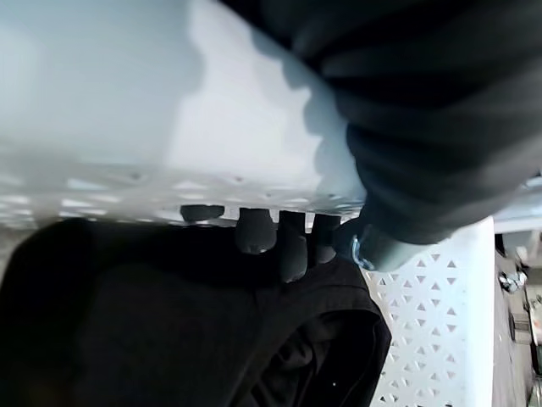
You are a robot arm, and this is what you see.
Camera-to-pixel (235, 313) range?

13.8 cm

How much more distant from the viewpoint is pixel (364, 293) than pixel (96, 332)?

7.9 cm

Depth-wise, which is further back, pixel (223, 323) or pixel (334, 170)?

pixel (223, 323)

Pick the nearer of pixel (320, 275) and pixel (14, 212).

pixel (14, 212)

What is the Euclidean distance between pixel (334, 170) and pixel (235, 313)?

9.8 cm

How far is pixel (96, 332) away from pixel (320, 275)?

12.0 cm

